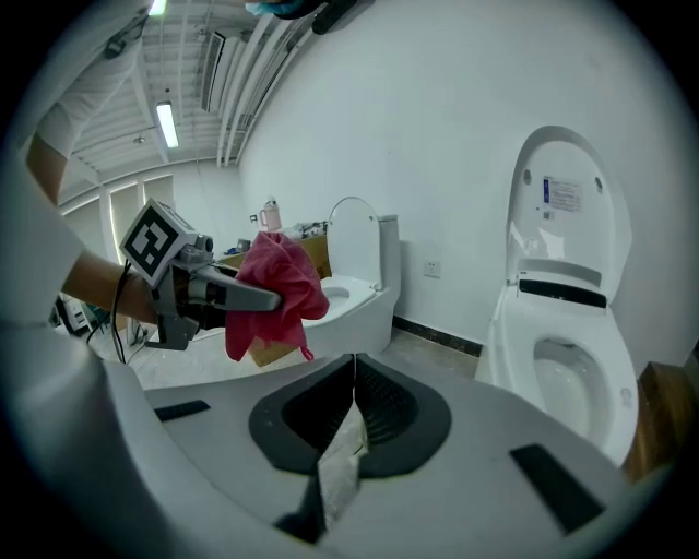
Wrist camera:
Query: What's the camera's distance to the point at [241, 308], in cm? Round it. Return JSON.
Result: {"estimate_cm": 16}
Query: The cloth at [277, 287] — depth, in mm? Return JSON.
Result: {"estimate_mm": 189}
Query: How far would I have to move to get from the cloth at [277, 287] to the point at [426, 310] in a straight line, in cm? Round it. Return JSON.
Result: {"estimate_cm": 85}
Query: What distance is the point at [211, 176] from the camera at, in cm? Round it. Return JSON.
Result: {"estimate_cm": 270}
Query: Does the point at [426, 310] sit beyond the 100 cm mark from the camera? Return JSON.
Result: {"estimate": false}
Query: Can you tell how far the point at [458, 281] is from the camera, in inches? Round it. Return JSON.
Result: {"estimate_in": 27}
